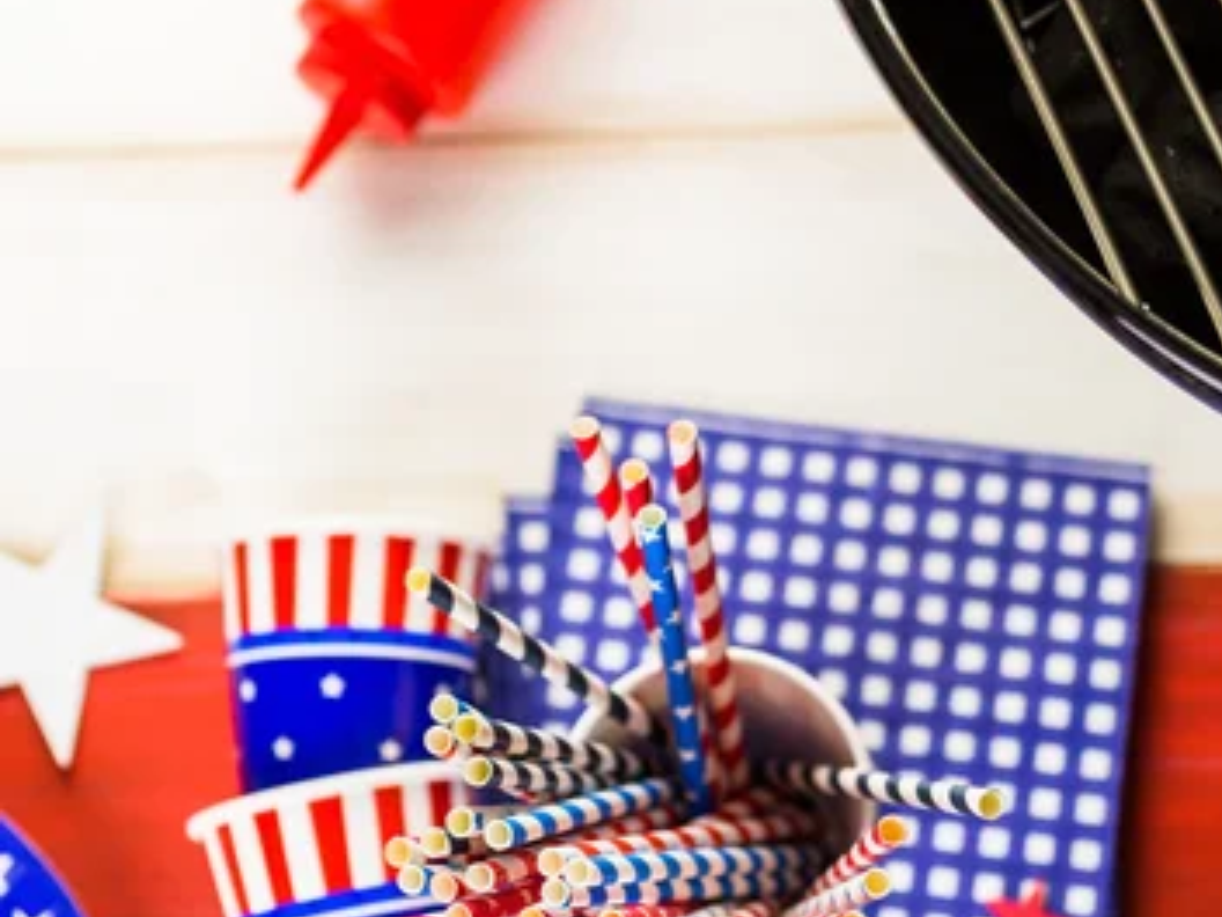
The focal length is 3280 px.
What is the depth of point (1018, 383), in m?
0.907
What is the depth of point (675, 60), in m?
0.936
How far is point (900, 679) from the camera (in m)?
0.892
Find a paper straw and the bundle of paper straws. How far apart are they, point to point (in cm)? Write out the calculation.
Paper straw: pixel (709, 609), depth ≈ 79.1 cm
Bundle of paper straws: pixel (647, 804), depth ≈ 82.7 cm
Offset across the image ≈ 5.5 cm
Depth offset = 82.7 − 79.1 = 3.6 cm
Total distance = √(offset across the image² + depth offset²) = √(5.5² + 3.6²) = 6.6 cm
